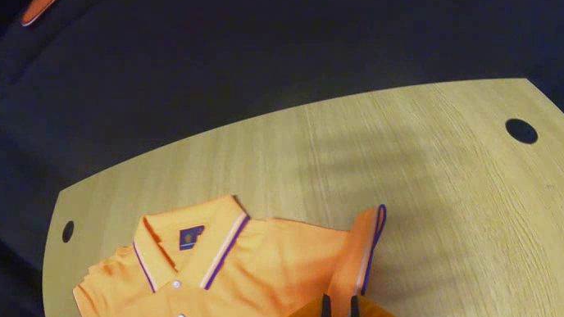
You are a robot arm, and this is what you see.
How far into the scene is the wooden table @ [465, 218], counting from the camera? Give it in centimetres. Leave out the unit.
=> 21.3
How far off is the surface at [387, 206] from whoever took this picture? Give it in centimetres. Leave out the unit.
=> 25.2
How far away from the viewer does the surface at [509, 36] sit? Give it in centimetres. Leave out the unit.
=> 24.5
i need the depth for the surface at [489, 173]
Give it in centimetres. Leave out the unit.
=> 23.7
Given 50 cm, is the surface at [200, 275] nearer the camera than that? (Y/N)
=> Y
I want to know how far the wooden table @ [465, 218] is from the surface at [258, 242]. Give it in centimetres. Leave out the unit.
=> 21.8
